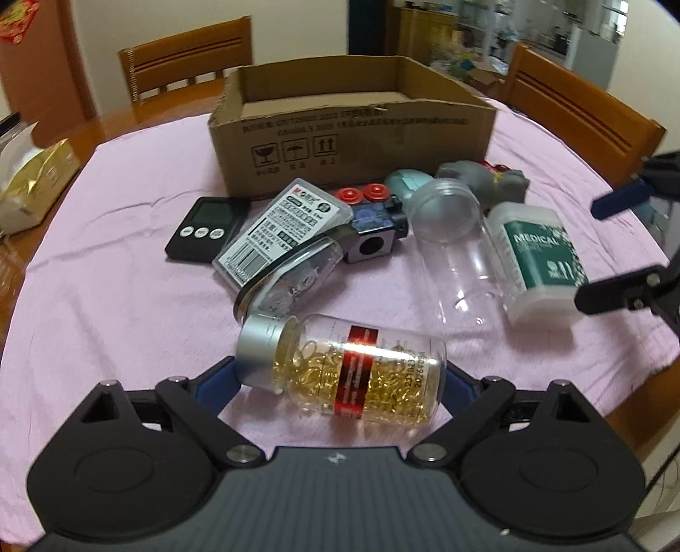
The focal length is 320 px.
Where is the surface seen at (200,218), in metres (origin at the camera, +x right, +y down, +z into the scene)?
(-0.112, -0.055, 0.240)

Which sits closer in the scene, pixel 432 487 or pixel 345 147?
pixel 432 487

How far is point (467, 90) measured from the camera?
0.269 m

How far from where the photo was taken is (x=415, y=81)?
37.4 centimetres

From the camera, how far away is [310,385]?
13.1 cm

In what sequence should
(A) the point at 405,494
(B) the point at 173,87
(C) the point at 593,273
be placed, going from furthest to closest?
(B) the point at 173,87
(C) the point at 593,273
(A) the point at 405,494

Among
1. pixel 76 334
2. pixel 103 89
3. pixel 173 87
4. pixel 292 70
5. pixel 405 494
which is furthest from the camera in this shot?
pixel 103 89

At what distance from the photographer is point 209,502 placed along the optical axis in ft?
0.142

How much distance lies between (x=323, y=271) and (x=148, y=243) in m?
0.162

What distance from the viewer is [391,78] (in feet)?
1.357

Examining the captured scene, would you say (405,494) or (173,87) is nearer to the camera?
(405,494)

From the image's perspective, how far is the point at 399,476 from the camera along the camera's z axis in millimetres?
51

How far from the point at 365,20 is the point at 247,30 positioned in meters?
3.291

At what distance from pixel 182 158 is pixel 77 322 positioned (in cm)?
22.5

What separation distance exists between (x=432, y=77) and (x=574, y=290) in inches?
12.58

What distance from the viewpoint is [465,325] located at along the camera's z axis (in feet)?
0.620

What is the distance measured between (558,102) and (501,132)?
0.280 meters

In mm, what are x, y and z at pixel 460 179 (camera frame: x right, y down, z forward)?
(91, -79, 213)

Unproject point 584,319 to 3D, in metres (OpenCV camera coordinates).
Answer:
(0.193, 0.026, 0.190)

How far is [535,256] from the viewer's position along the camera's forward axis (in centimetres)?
17.2

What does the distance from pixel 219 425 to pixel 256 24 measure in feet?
7.300

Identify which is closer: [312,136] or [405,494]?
[405,494]

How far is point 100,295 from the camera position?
20.0 centimetres
